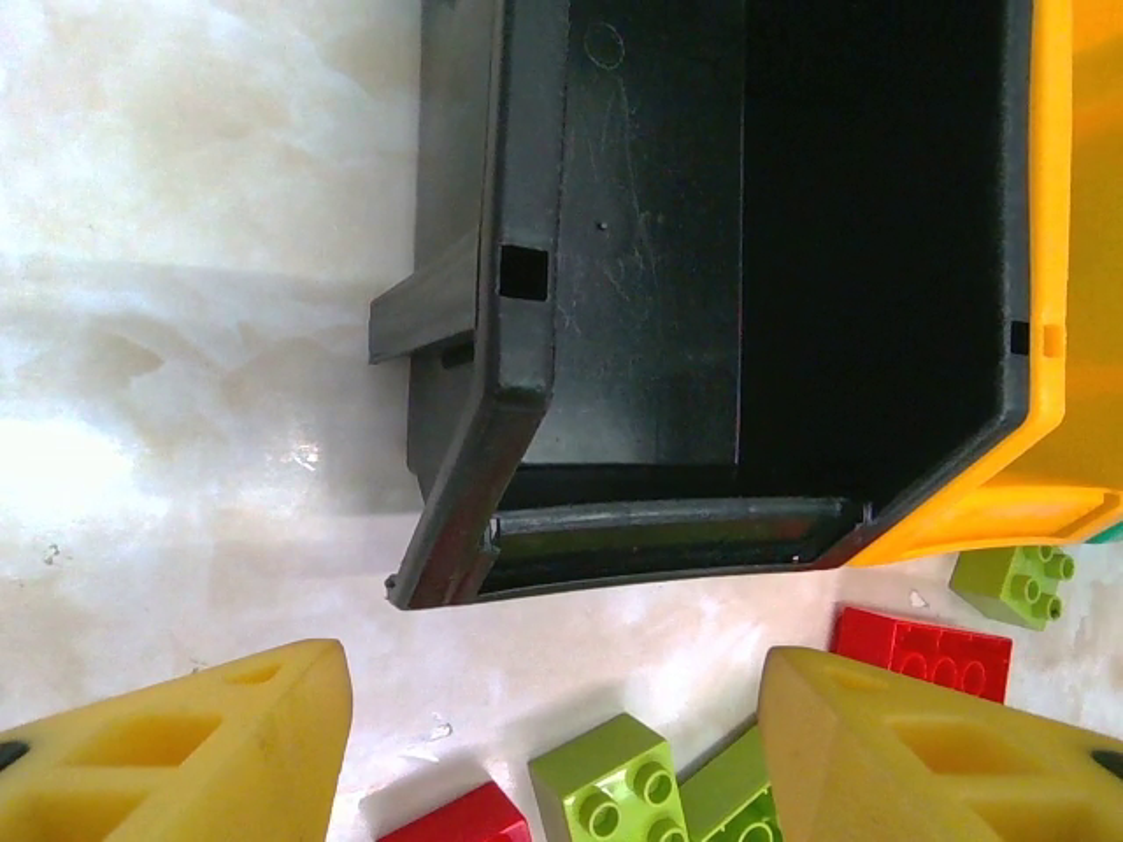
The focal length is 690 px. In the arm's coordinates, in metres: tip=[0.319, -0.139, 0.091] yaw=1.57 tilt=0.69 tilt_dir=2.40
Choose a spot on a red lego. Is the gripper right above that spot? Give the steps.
Red lego: at (957, 658)
Going straight down, the gripper lands at: (442, 611)
Offset right in the image ≈ 0.183 m
Offset up in the image ≈ -0.037 m
Image right, in the arm's axes = (cos(yaw), sin(yaw)) = (cos(1.57), sin(1.57)) = (0.001, 1.000)
Image up, in the arm's axes = (-sin(yaw), cos(yaw)) = (-1.000, 0.001)
Move = offset right * image right + offset up * image up = 0.183 * (0.001, 1.000) + (-0.037) * (-1.000, 0.001) = (0.037, 0.183) m
Target = tip + move = (0.319, -0.139) + (0.037, 0.183) = (0.356, 0.044) m
Distance to move = sqrt(0.037^2 + 0.183^2) = 0.187 m
Lined up (within 0.02 m)? 0.187 >= 0.02, so no
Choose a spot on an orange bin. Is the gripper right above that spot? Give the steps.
Orange bin: at (1046, 486)
Going straight down, the gripper lands at: (442, 611)
Offset right in the image ≈ 0.185 m
Offset up in the image ≈ 0.021 m
Image right, in the arm's axes = (cos(yaw), sin(yaw)) = (cos(1.57), sin(1.57)) = (0.001, 1.000)
Image up, in the arm's axes = (-sin(yaw), cos(yaw)) = (-1.000, 0.001)
Move = offset right * image right + offset up * image up = 0.185 * (0.001, 1.000) + 0.021 * (-1.000, 0.001) = (-0.021, 0.185) m
Target = tip + move = (0.319, -0.139) + (-0.021, 0.185) = (0.298, 0.046) m
Distance to move = sqrt((-0.021)^2 + 0.185^2) = 0.186 m
Lined up (within 0.02 m)? 0.186 >= 0.02, so no
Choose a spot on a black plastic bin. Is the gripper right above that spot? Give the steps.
Black plastic bin: at (711, 311)
Going straight down, the gripper lands at: (442, 611)
Offset right in the image ≈ 0.090 m
Offset up in the image ≈ 0.072 m
Image right, in the arm's axes = (cos(yaw), sin(yaw)) = (cos(1.57), sin(1.57)) = (0.001, 1.000)
Image up, in the arm's axes = (-sin(yaw), cos(yaw)) = (-1.000, 0.001)
Move = offset right * image right + offset up * image up = 0.090 * (0.001, 1.000) + 0.072 * (-1.000, 0.001) = (-0.072, 0.090) m
Target = tip + move = (0.319, -0.139) + (-0.072, 0.090) = (0.247, -0.049) m
Distance to move = sqrt((-0.072)^2 + 0.090^2) = 0.115 m
Lined up (within 0.02 m)? 0.115 >= 0.02, so no
